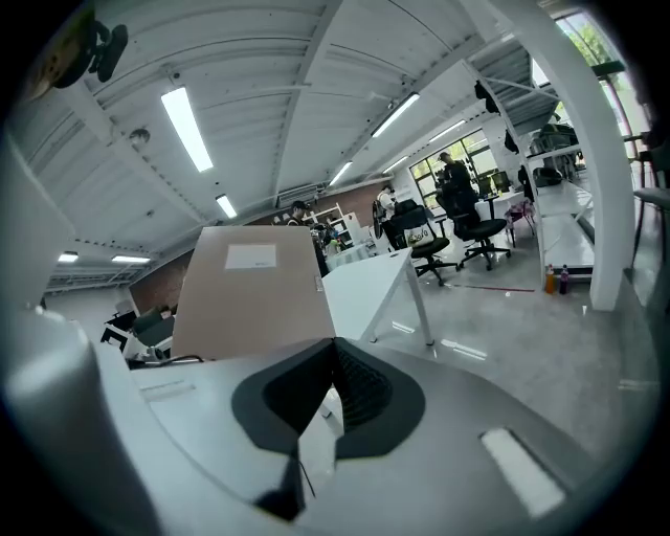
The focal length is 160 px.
Q: Is the spot at pixel 352,123 more distant from the camera than 20 feet? (Y/N)
A: N
Q: Judging by depth only, is the spot at pixel 325,200 nearer to the viewer than the spot at pixel 343,158? (Y/N)
A: N
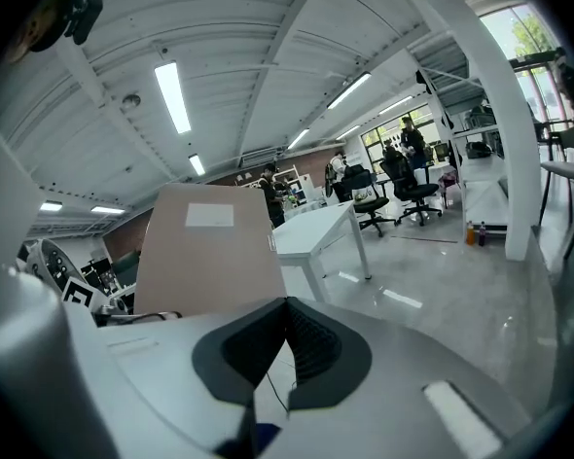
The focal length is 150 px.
Q: Is the spot at pixel 368,183 more distant from the camera than 3 feet? (Y/N)
A: Y
Q: Judging by depth only, is the spot at pixel 400,160 nearer to the viewer than the spot at pixel 306,97? (Y/N)
A: Y
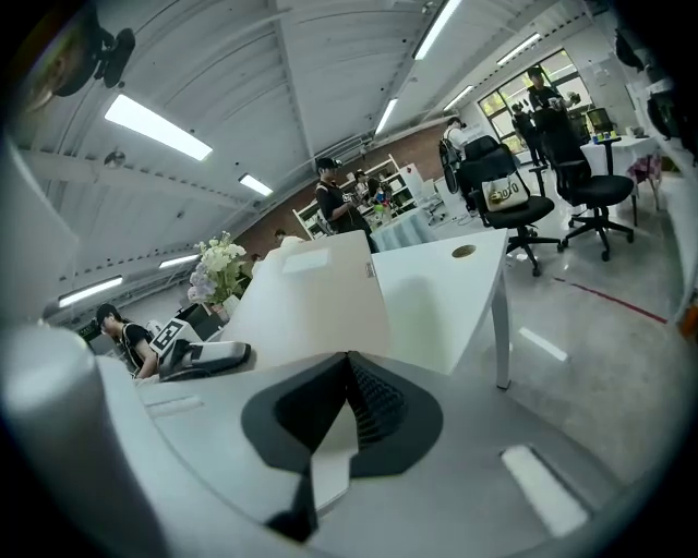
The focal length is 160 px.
Q: Is the spot at pixel 422,298 more distant from the camera than 1.7 feet? (Y/N)
A: N
Q: Judging by depth only, is the spot at pixel 248,365 nearer to the viewer than the spot at pixel 229,178? (Y/N)
A: Y
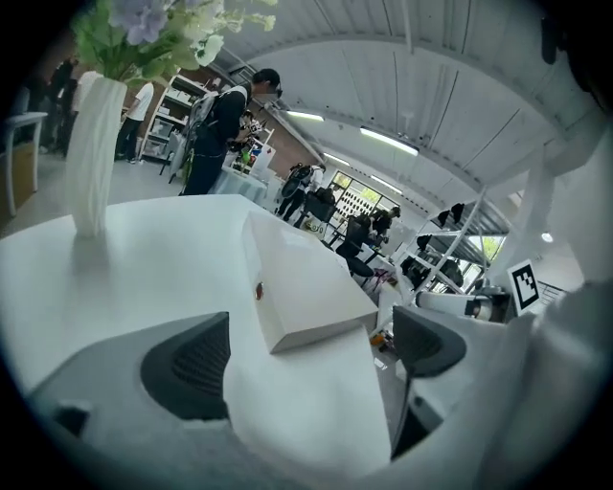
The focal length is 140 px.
Q: Is the spot at pixel 296,188 more distant from the camera than 6 feet? (Y/N)
A: Y
Q: Judging by depth only, is the spot at pixel 327,371 nearer to the viewer than the spot at pixel 416,219? (Y/N)
A: Y
